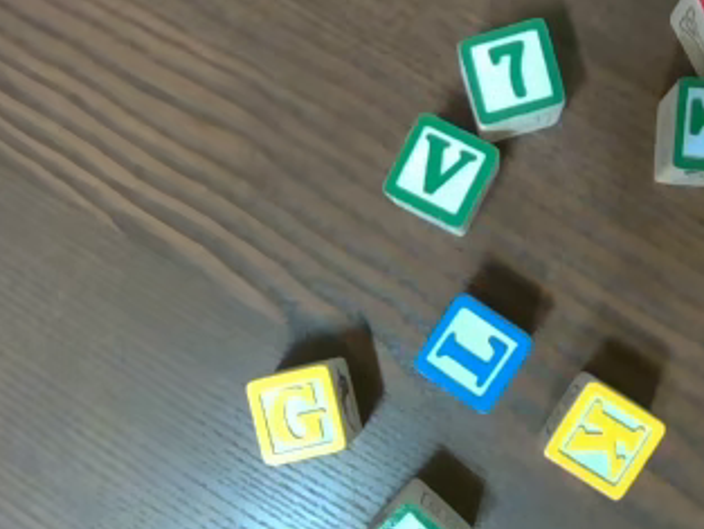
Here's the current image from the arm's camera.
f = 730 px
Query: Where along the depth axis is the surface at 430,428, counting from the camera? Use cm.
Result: About 27.2 centimeters
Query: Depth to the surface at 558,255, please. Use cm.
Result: About 26.6 centimeters
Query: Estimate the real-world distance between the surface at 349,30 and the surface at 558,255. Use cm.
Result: About 11.6 centimeters
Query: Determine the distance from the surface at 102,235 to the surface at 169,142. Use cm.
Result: About 4.5 centimeters
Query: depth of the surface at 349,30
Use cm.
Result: About 28.5 centimeters
